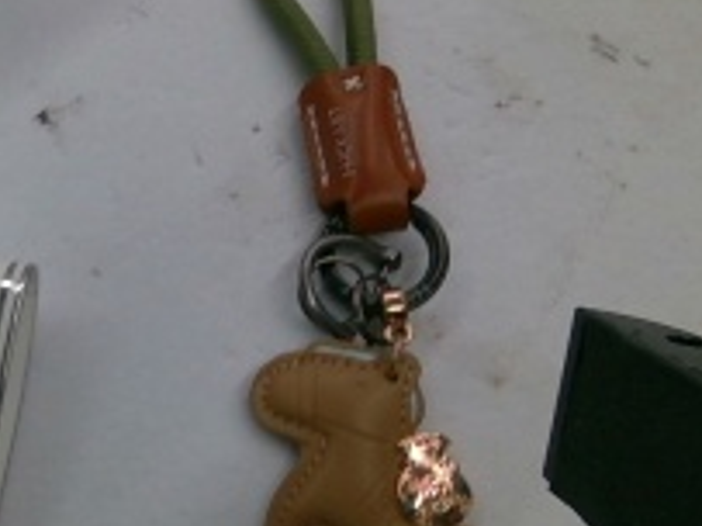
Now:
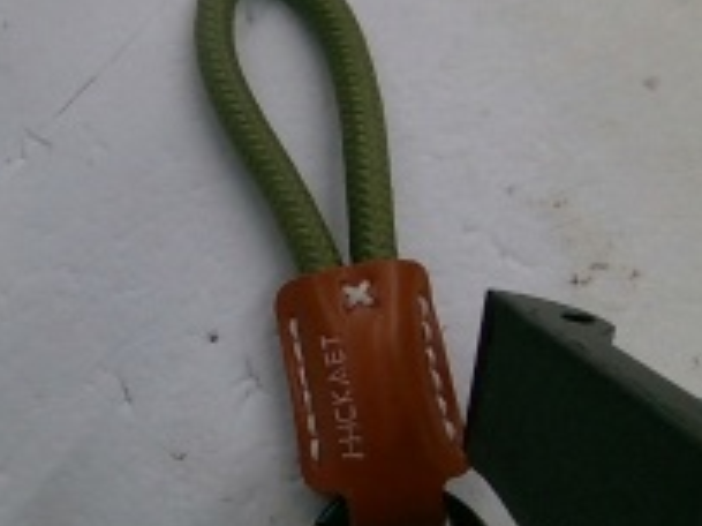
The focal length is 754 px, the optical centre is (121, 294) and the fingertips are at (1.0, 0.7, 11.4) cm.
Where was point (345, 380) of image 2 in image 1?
[344, 131]
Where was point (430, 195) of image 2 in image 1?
[402, 53]
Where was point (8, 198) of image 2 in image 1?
[118, 44]
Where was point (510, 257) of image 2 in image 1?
[455, 91]
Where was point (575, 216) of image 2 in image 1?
[499, 68]
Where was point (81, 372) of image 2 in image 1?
[167, 145]
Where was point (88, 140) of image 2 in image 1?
[172, 12]
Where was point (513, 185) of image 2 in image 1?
[458, 48]
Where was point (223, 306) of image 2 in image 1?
[263, 110]
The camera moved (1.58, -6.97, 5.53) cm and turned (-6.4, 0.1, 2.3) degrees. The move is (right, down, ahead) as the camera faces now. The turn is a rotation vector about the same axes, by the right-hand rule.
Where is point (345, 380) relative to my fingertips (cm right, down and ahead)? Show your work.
Match in image 1: (344, 131)
Lens distortion: small
Corrected for the turn = (344, 131) rotated by (6.4, -0.1, -2.3) degrees = (341, 31)
Shift in y = 31 - 380 = -349 px
Pixels from centre = 31 - 294 = -263 px
Depth = (focal length * move down - pixels from centre * move ahead) / shift = (754 * (-6.97) - (-263) * 5.53) / (-349) = (-5255.38 - (-1454.39)) / (-349) = -3800.99 / (-349) = 10.9 cm
Right of the camera = (x - centre x) * depth / focal length = (345 - 121) * 10.9 / 754 = 3.2 cm
Down from the camera = (y - centre y) * depth / focal length = (380 - 294) * 10.9 / 754 = 1.2 cm
Offset = (right, down, depth) - fingertips = (3.2, 1.2, 10.9) - (1.0, 0.7, 11.4) = (2.2, 0.5, -0.5) cm
Between the fingers? maybe
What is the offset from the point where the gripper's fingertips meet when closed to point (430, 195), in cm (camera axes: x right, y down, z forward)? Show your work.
Match in image 1: (402, 53)
Lens distortion: small
Corrected for the turn = (402, 53) rotated by (6.4, -0.1, -2.3) degrees = (401, -55)
Shift in y = -55 - 195 = -250 px
Pixels from centre = -55 - 294 = -349 px
Depth = (focal length * move down - pixels from centre * move ahead) / shift = (754 * (-6.97) - (-349) * 5.53) / (-250) = (-5255.38 - (-1929.97)) / (-250) = -3325.41 / (-250) = 13.3 cm
Right of the camera = (x - centre x) * depth / focal length = (430 - 121) * 13.3 / 754 = 5.5 cm
Down from the camera = (y - centre y) * depth / focal length = (195 - 294) * 13.3 / 754 = -1.7 cm
Offset = (right, down, depth) - fingertips = (5.5, -1.7, 13.3) - (1.0, 0.7, 11.4) = (4.5, -2.4, 1.9) cm
Between the fingers? no
